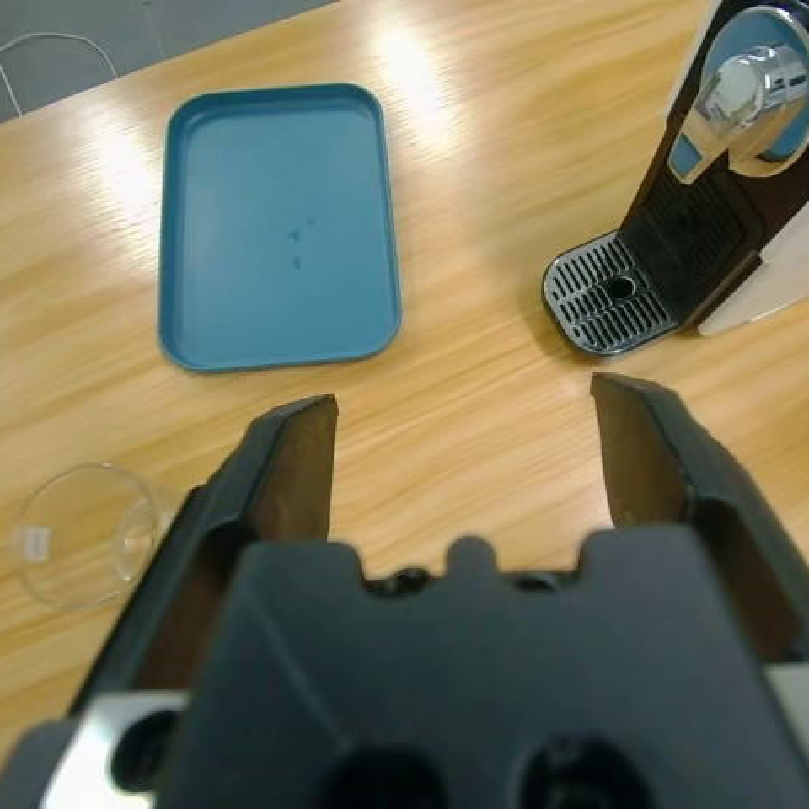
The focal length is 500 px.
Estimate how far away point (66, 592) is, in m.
0.314
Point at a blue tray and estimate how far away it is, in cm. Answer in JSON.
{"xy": [277, 243], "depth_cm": 37.2}
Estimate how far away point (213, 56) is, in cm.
41.4
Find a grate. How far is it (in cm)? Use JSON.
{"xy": [604, 302], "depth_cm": 34.4}
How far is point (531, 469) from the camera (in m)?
0.336
